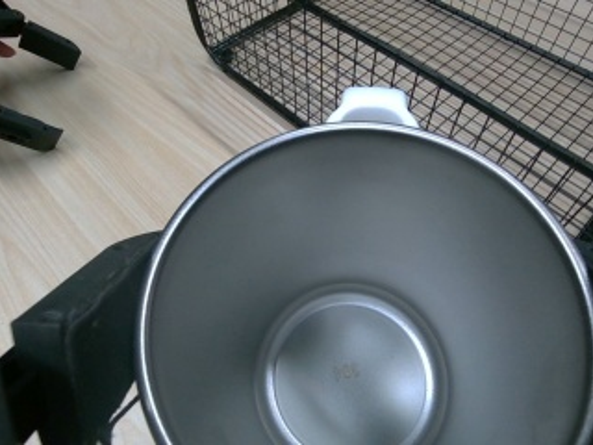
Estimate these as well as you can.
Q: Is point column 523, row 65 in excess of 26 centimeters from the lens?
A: Yes
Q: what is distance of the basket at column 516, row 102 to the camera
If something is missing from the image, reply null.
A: ~30.2 centimeters
